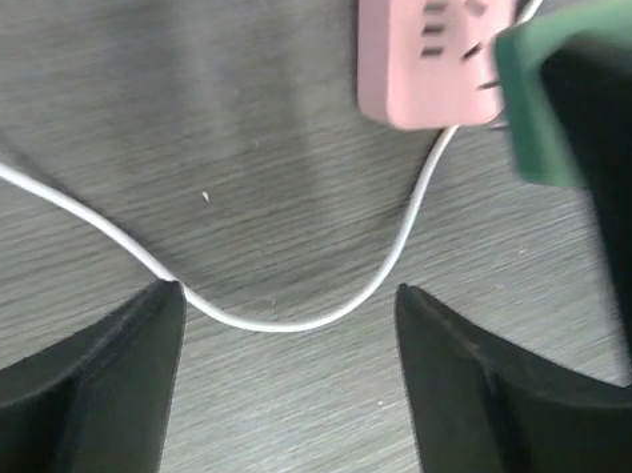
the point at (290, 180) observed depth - 187mm
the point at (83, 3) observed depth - 147mm
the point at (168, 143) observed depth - 168mm
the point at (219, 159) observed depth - 175mm
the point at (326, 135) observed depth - 186mm
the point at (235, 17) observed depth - 163mm
